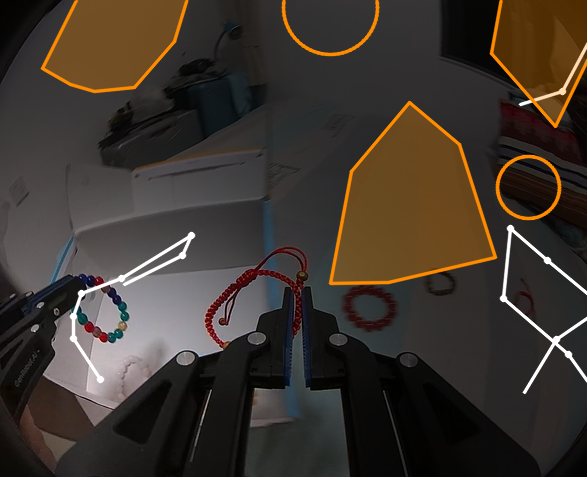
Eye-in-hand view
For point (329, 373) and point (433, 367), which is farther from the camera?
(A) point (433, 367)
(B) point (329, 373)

(A)

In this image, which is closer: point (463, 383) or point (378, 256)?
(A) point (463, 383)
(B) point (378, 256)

(A)

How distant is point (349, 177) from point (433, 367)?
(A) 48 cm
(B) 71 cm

(A)

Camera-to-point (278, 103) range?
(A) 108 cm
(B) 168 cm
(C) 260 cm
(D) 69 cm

(A)

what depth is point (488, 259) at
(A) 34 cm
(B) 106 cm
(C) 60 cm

(A)

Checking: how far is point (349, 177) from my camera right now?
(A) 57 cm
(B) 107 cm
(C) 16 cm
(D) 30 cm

(A)

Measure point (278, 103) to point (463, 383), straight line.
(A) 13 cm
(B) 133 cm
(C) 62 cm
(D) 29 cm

(B)

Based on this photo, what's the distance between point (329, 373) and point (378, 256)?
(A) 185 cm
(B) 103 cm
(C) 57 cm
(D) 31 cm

(D)

